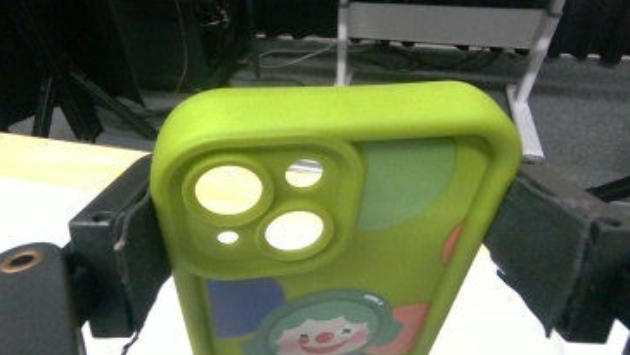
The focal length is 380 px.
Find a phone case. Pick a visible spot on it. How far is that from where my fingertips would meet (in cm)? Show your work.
Where the fingertips would meet: pixel (321, 171), depth ≈ 11.2 cm
Phone case: pixel (329, 187), depth ≈ 7.4 cm
Ahead = object depth - fingertip depth = 7.4 - 11.2 = -3.8 cm
Right of the fingertips ≈ -0.1 cm
Down from the fingertips ≈ 0.1 cm
Total distance = √(ahead² + right² + down²) = √((-3.8)² + (-0.1)² + 0.1²) = 3.8 cm
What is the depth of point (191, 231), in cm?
7.7
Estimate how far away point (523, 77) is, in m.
1.467
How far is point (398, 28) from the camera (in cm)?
150.6
